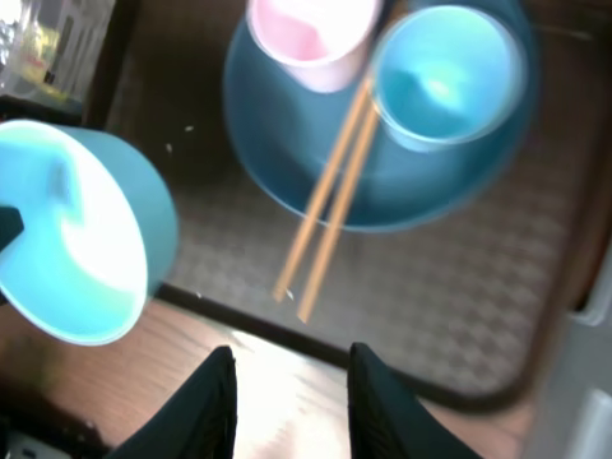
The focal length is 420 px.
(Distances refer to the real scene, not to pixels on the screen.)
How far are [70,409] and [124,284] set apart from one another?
21.3cm

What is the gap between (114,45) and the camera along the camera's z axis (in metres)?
0.358

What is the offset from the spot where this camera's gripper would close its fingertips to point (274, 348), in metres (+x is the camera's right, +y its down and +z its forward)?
(-0.019, 0.060, 0.232)

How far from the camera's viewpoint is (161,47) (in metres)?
0.357

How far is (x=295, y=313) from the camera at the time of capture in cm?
33.2

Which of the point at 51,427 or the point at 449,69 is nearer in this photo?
the point at 449,69

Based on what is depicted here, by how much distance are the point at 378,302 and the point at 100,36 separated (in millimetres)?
325

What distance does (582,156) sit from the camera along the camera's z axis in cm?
29.9

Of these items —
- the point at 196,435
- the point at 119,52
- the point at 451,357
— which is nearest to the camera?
the point at 196,435

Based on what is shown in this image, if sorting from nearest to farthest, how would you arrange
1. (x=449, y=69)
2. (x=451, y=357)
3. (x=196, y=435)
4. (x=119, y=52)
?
(x=196, y=435), (x=449, y=69), (x=451, y=357), (x=119, y=52)

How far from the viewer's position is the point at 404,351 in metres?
0.317

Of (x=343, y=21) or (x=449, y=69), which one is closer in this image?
(x=449, y=69)

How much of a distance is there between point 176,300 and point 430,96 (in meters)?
0.258

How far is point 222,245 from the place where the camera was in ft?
1.128

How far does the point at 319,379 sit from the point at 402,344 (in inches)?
2.81

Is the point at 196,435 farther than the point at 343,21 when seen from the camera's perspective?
No

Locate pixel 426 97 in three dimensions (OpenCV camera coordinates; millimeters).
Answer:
(89, -98, 312)

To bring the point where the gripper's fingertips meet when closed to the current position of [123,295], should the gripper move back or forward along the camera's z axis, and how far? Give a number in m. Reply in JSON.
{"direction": "forward", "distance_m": 0.147}

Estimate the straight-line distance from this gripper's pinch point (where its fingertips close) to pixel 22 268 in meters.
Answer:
0.215

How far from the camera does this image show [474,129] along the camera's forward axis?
23.0 cm

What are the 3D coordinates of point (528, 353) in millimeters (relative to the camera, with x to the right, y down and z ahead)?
(157, 88, 301)

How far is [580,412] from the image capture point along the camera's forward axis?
0.828 ft

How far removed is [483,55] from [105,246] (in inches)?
10.01

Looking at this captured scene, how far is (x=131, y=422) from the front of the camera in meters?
0.360

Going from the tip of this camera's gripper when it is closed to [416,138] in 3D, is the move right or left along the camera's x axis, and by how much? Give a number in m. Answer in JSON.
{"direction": "right", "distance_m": 0.068}

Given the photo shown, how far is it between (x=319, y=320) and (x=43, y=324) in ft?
0.626

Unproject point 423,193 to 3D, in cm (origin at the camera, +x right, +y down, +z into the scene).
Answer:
(8.2, -2.5, 29.5)
